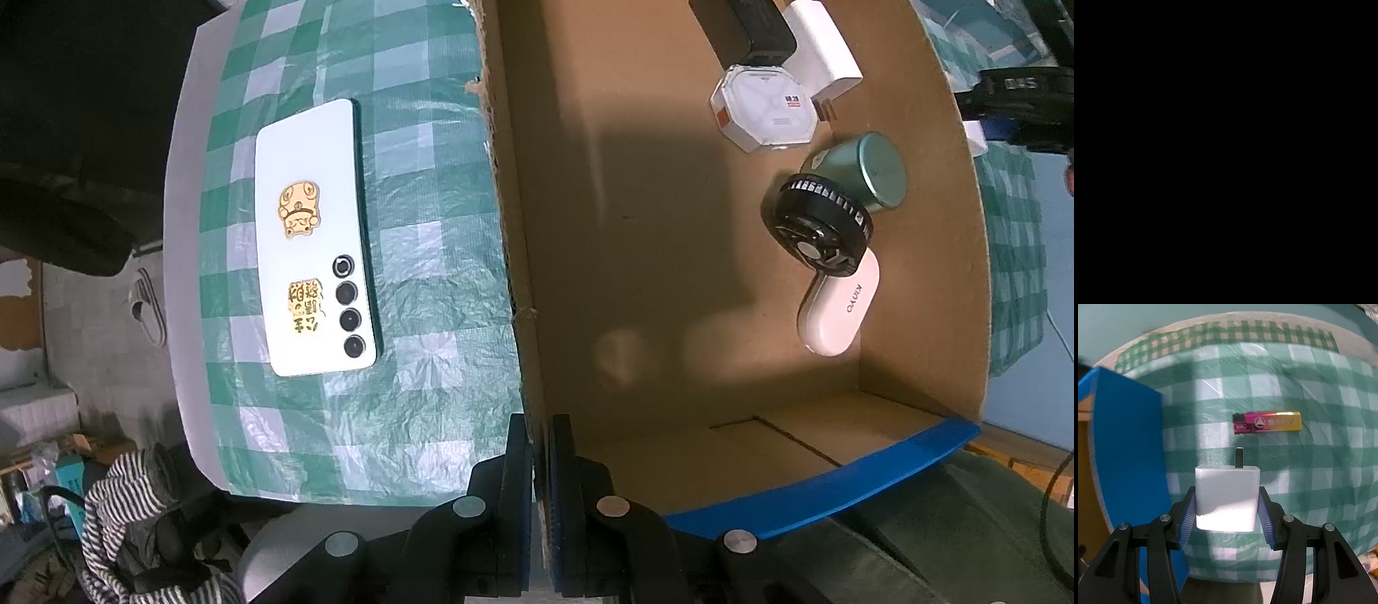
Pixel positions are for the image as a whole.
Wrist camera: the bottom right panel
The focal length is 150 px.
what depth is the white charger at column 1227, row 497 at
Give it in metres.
The depth is 0.106 metres.
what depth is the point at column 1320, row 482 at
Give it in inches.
I'd estimate 6.4 inches.
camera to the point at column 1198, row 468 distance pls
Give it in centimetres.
10.8 centimetres, roughly.
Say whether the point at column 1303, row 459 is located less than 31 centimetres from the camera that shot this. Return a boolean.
True
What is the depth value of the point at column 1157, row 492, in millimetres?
Depth: 157 millimetres.
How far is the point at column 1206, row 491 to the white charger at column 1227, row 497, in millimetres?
About 16 millimetres, straight-line.
